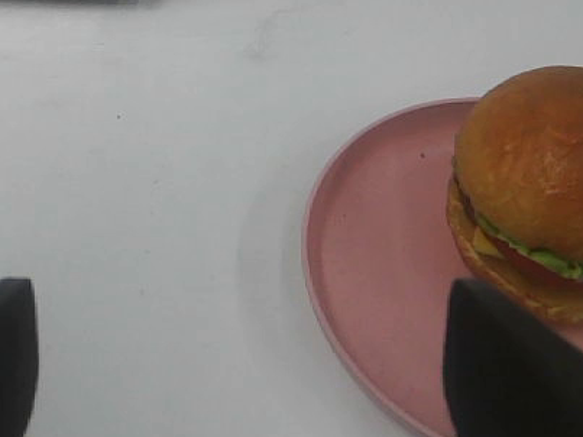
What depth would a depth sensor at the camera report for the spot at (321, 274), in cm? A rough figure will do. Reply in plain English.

The depth is 39 cm.

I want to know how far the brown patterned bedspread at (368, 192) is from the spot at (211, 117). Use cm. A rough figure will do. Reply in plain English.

I can't tell, because I don't see any brown patterned bedspread.

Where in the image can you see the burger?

(572, 191)

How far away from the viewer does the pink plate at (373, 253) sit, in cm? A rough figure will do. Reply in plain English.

It's roughly 40 cm from the lens.

